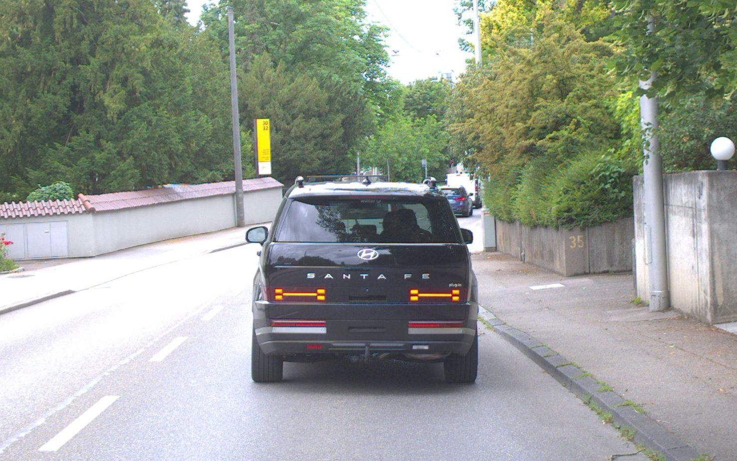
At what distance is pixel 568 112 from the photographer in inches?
1241

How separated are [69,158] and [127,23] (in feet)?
16.4

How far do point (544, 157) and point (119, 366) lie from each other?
15.9 m

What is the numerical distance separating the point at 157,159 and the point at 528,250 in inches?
896

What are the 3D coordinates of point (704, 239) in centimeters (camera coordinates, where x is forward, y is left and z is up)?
(1856, -365, -10)

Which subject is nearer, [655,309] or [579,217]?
[655,309]

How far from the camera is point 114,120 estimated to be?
59.4m

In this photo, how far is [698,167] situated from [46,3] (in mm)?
40612

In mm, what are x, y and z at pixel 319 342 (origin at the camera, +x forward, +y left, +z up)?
(13201, 375, -857)

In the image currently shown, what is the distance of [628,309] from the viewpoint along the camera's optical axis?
2318 centimetres

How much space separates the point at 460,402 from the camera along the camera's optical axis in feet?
46.3

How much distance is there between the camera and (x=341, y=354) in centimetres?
1321

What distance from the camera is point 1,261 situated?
146 feet

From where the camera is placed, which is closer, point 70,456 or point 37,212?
point 70,456

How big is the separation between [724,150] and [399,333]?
9487 mm

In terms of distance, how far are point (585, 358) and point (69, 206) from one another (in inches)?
1465

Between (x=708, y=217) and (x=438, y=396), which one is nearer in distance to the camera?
(x=438, y=396)

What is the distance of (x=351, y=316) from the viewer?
13.2 metres

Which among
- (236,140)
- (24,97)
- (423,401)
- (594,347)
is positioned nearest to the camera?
(423,401)

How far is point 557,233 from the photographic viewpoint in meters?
31.3

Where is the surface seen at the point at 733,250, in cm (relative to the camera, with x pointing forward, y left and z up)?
(1757, -375, -21)

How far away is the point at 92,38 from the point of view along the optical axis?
59334 mm

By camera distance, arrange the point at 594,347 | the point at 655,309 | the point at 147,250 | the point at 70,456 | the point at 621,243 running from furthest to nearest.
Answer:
the point at 147,250 → the point at 621,243 → the point at 655,309 → the point at 594,347 → the point at 70,456
